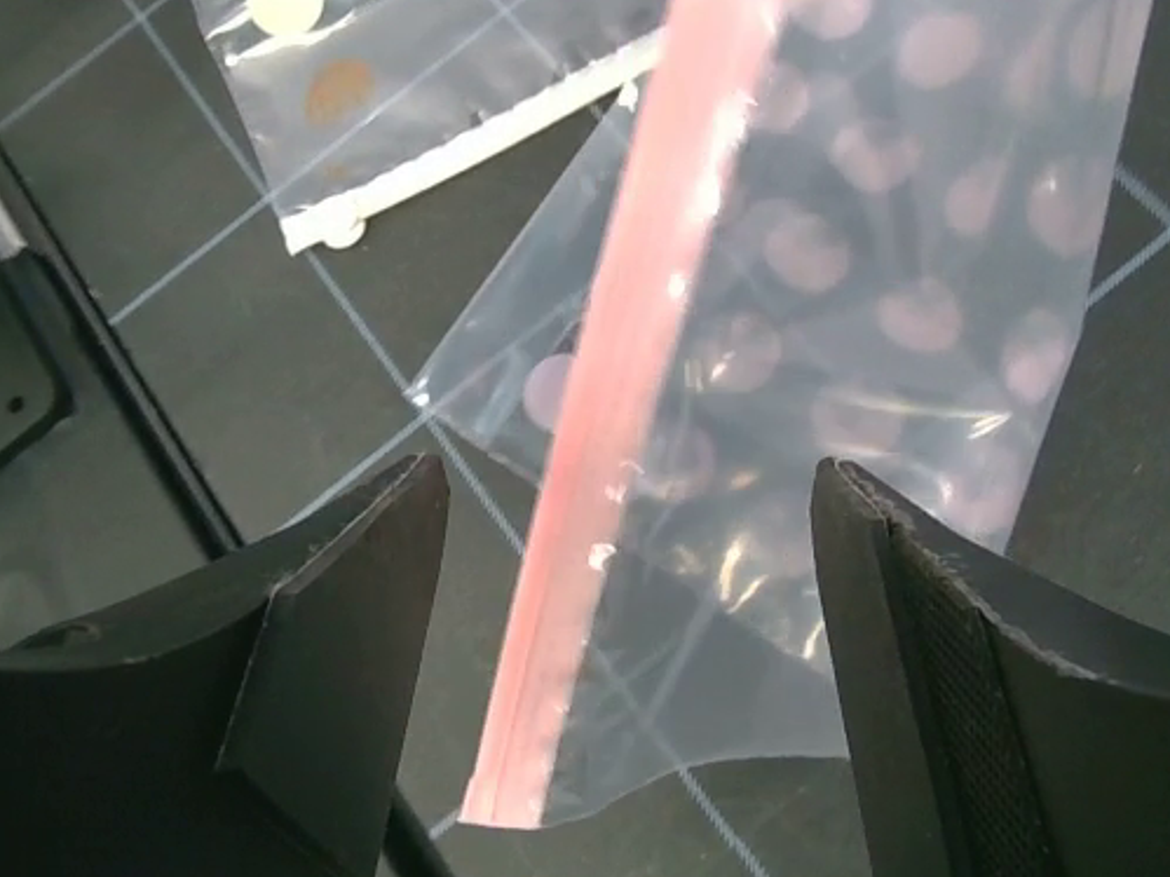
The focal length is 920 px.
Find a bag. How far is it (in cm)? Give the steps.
Pixel: (817, 249)
Edges: (572, 167), (1038, 447)
Apparent size = √((1038 − 572)² + (447 − 167)²) = 544 px
True size ≈ 17.1 cm
Distance from the camera = focal length × true size / apparent size = 920 × 17.1 / 544 = 28.9 cm
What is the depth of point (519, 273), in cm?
30.2
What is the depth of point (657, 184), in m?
0.14
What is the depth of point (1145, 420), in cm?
26.1
